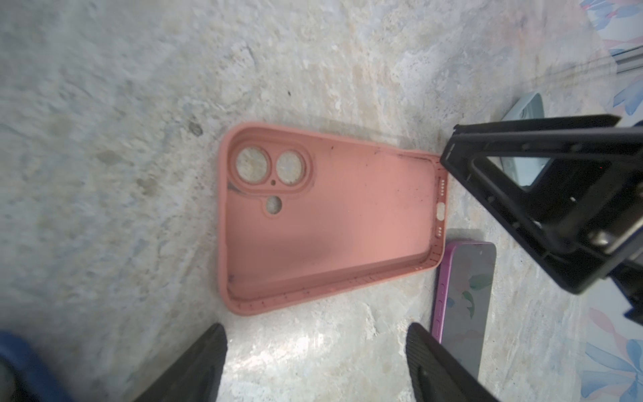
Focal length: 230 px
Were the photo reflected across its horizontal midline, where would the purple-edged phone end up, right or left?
Right
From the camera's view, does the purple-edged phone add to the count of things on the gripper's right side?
Yes
